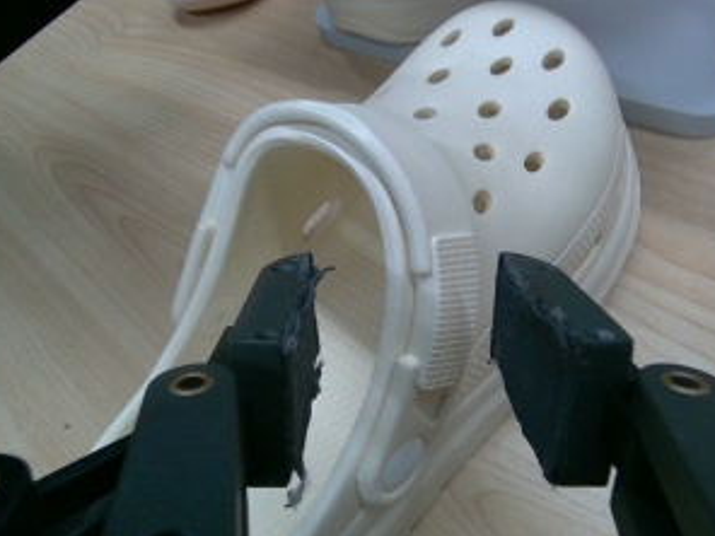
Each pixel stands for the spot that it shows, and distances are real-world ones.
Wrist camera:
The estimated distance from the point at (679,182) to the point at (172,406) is 21.6 cm.
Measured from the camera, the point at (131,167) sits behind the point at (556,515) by 15.2 cm.
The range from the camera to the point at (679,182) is 20.9 cm.
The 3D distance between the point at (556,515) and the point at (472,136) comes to 12.2 cm.
